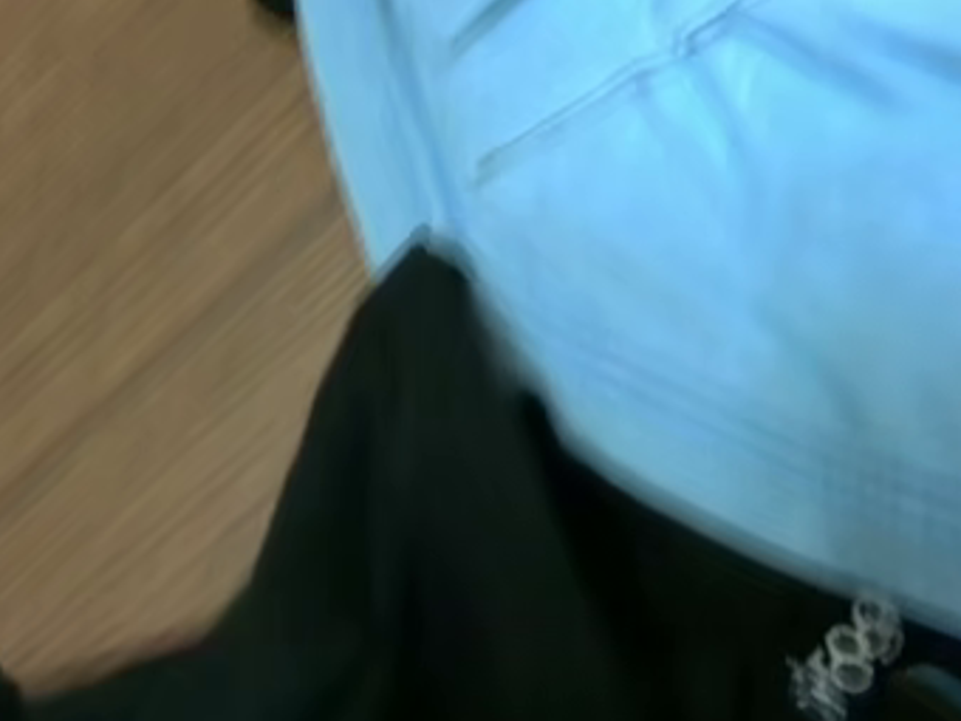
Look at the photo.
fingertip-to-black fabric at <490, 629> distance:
0.088 m
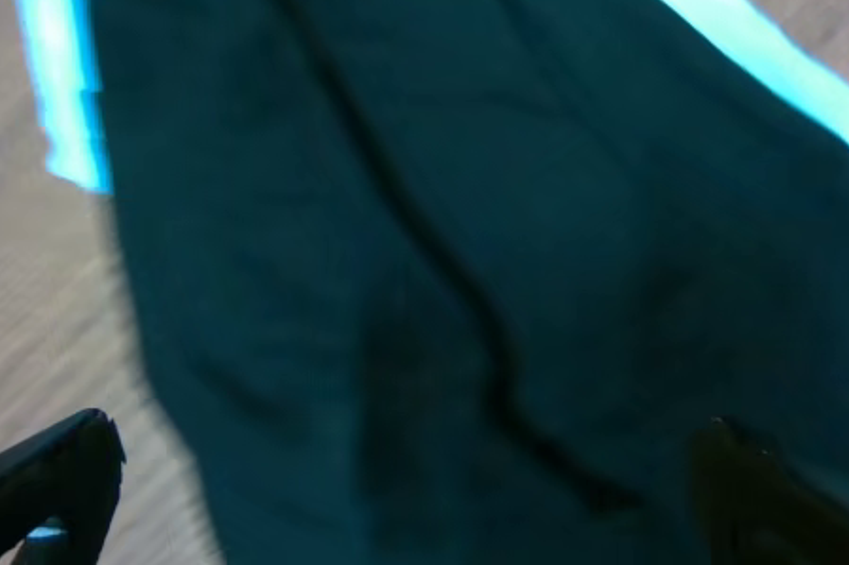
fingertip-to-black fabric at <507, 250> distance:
0.100 m
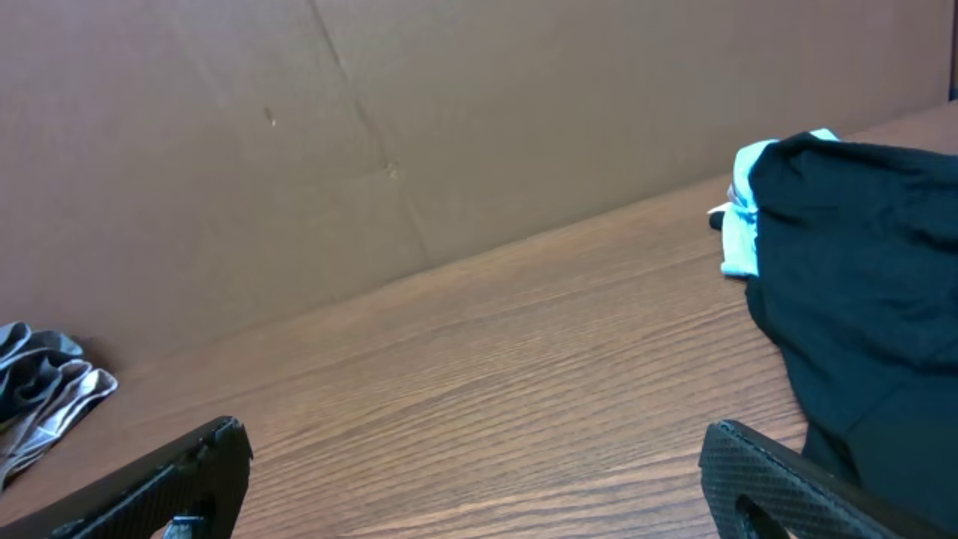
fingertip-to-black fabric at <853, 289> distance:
0.327 m
